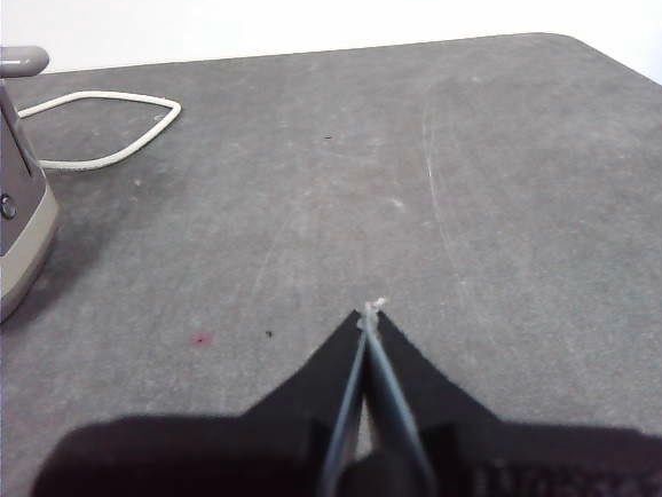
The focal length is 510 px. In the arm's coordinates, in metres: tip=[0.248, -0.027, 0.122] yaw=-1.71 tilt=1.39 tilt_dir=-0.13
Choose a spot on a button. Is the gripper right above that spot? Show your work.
Button: pixel (8, 210)
Spot straight below the gripper: below the image
Gap right in the image ≈ -0.203 m
Gap up in the image ≈ 0.144 m
Image right, in the arm's axes = (cos(yaw), sin(yaw)) = (cos(-1.71), sin(-1.71)) = (-0.139, -0.990)
Image up, in the arm's axes = (-sin(yaw), cos(yaw)) = (0.990, -0.139)
Move = gap right * image right + gap up * image up = -0.203 * (-0.139, -0.990) + 0.144 * (0.990, -0.139) = (0.171, 0.181) m
Target = tip + move = (0.248, -0.027) + (0.171, 0.181) = (0.419, 0.154) m
Distance to move = sqrt(0.171^2 + 0.181^2) = 0.249 m
Lined up (within 0.02 m)? 0.249 >= 0.02, so no
